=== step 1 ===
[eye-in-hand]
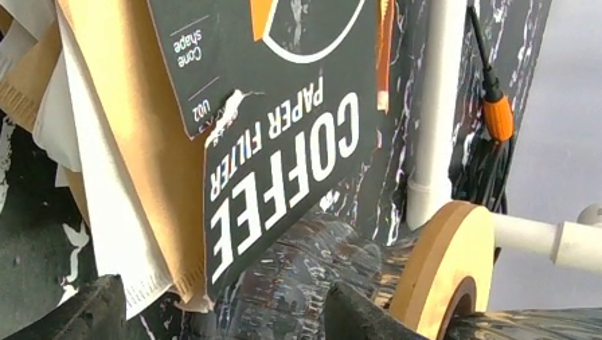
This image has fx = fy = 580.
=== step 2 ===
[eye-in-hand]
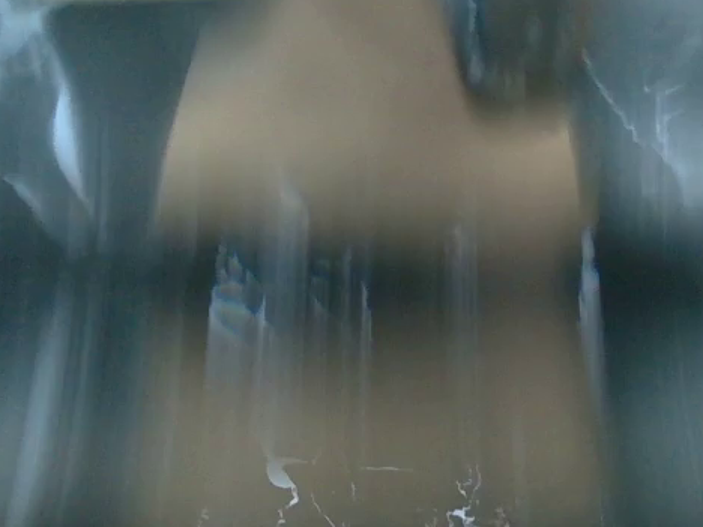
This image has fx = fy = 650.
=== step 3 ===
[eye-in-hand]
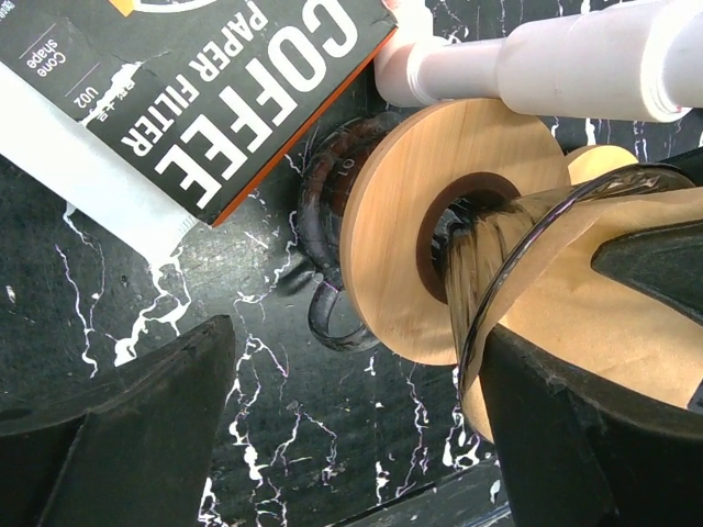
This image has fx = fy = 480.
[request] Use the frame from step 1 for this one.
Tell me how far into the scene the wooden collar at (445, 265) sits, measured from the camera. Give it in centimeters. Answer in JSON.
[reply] {"estimate_cm": 21.4}
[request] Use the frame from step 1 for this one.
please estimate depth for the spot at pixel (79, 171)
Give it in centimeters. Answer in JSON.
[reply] {"estimate_cm": 15.4}
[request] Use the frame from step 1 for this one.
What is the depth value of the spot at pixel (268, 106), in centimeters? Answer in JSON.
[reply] {"estimate_cm": 19.5}
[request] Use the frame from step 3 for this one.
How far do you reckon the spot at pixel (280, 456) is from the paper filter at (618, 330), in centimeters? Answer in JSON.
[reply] {"estimate_cm": 24.4}
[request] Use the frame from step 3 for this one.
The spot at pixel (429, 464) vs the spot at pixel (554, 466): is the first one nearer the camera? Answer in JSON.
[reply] {"estimate": false}
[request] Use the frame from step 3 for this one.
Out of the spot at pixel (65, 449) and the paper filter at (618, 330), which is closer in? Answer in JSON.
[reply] {"estimate": "spot at pixel (65, 449)"}
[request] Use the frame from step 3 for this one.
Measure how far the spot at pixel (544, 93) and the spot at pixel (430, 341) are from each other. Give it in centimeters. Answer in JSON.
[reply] {"estimate_cm": 11.2}
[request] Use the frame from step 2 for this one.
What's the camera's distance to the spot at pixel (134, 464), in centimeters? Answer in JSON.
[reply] {"estimate_cm": 10.0}
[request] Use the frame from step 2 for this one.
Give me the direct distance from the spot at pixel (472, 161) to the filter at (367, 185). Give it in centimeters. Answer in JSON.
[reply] {"estimate_cm": 2.7}
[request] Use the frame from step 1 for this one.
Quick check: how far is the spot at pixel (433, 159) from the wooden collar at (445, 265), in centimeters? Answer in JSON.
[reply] {"estimate_cm": 25.7}
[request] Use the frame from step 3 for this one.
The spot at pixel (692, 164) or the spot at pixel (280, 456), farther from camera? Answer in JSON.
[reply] {"estimate": "spot at pixel (280, 456)"}
